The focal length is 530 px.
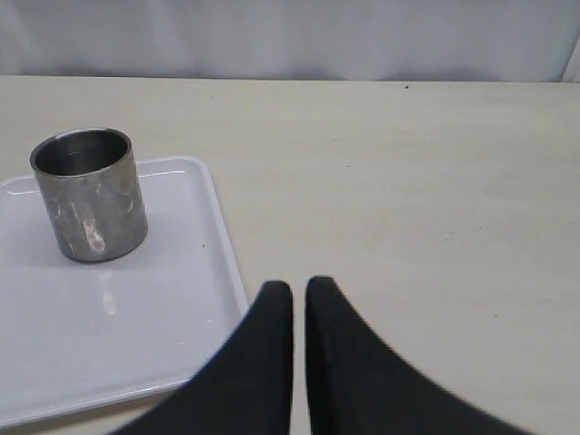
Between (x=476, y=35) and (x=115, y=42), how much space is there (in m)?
0.472

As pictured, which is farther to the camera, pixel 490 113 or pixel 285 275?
pixel 490 113

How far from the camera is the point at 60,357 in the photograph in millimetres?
346

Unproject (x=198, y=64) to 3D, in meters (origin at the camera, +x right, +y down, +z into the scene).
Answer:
(-0.125, -0.210, 0.716)

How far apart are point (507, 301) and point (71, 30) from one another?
627mm

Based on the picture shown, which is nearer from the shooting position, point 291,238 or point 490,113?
point 291,238

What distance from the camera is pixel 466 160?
0.541 meters

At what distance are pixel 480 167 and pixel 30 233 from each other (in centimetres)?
42.2

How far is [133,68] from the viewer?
2.374 feet

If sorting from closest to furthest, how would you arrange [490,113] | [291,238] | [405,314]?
1. [405,314]
2. [291,238]
3. [490,113]

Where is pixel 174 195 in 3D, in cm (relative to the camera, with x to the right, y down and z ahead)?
(-10.9, -2.1, 49.3)

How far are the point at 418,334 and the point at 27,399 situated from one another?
248mm

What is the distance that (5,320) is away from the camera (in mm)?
368

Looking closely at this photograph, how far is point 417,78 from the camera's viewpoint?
2.314 ft

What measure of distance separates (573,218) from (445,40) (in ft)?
1.008

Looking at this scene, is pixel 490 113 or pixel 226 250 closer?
pixel 226 250

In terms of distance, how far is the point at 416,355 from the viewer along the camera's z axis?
34.6 cm

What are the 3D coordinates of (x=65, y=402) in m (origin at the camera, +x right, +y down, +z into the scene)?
(-0.133, 0.110, 0.319)

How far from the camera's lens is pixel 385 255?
1.389ft

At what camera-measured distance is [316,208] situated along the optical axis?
0.473 metres

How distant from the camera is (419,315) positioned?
0.373m

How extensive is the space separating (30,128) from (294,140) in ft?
0.961

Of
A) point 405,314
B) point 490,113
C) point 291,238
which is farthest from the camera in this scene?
point 490,113
